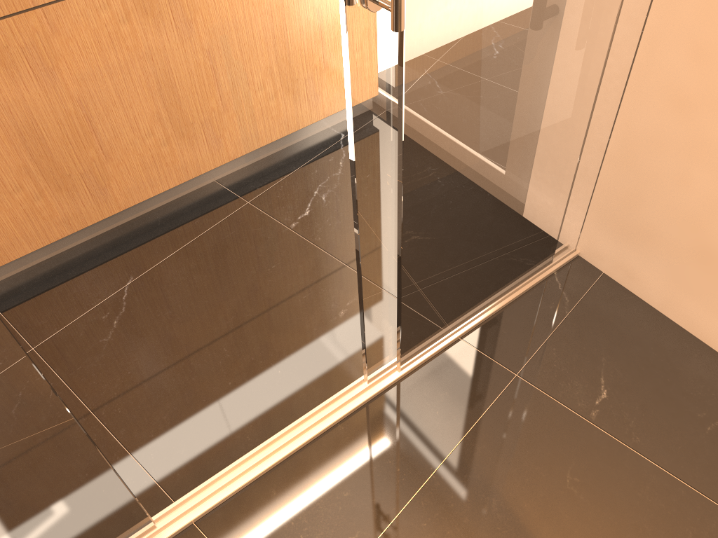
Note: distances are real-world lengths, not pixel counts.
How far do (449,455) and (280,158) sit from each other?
1.60 m

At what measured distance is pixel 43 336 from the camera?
2217 millimetres

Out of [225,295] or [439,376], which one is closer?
[439,376]

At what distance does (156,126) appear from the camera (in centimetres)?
238

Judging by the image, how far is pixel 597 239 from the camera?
2.26 m

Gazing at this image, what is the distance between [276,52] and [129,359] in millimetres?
1327

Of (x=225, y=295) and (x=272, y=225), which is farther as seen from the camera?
(x=272, y=225)

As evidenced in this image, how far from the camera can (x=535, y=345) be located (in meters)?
2.10

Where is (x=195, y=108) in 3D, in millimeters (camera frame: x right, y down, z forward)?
(-641, -628, 2436)

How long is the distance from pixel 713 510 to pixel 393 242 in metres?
1.15

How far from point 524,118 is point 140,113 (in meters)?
1.43

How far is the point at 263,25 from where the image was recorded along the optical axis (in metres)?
2.41

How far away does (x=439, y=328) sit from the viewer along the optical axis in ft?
6.65

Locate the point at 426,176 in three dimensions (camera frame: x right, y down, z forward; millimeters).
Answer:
(162, -221, 1493)

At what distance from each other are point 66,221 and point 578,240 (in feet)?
6.36

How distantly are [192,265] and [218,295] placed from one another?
0.20 m

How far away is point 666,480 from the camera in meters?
1.77

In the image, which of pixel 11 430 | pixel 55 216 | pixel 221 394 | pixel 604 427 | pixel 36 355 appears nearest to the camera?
pixel 11 430

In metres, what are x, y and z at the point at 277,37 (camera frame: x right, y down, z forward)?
(-0.33, -0.92, 2.48)

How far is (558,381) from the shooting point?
201 centimetres

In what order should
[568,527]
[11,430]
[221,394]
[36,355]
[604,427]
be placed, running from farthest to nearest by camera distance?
[36,355] > [221,394] > [604,427] > [568,527] > [11,430]

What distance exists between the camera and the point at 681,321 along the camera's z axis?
6.95ft

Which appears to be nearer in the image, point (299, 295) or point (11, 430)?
point (11, 430)
